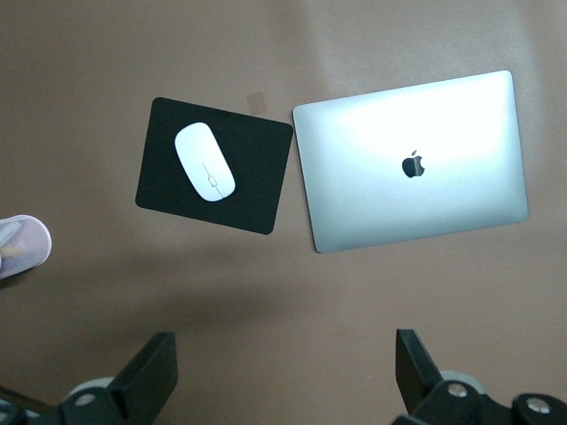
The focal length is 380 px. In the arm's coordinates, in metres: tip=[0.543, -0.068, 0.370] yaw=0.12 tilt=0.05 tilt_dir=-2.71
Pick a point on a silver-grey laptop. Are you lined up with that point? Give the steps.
Silver-grey laptop: at (415, 162)
Spot straight below the gripper: (317, 214)
Offset right in the image ~ 0.137 m
Offset up in the image ~ 0.071 m
Image right, in the arm's axes = (cos(yaw), sin(yaw)) = (cos(0.12), sin(0.12)) = (0.993, 0.120)
Image up, in the arm's axes = (-sin(yaw), cos(yaw)) = (-0.120, 0.993)
Move = offset right * image right + offset up * image up = 0.137 * (0.993, 0.120) + 0.071 * (-0.120, 0.993) = (0.128, 0.087) m
Goal = tip + move = (0.543, -0.068) + (0.128, 0.087) = (0.671, 0.019) m
Distance to move = sqrt(0.128**2 + 0.087**2) = 0.155 m
Lined up (within 0.02 m)? 0.155 >= 0.02, so no
